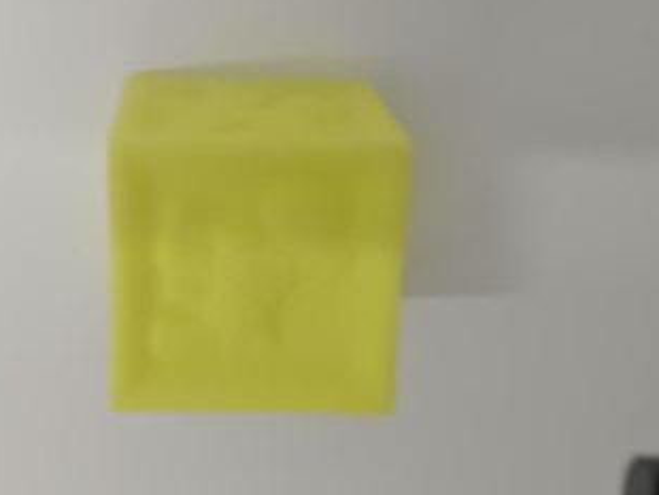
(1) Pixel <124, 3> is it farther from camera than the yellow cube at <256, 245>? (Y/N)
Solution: Y
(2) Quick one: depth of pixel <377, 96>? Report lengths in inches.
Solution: approximately 8.8 in
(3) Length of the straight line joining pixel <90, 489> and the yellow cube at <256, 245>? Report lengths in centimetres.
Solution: approximately 10.3 cm
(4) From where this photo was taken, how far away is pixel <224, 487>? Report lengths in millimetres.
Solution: approximately 268 mm
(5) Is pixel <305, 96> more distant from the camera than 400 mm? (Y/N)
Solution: N
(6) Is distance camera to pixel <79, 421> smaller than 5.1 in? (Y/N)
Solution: N
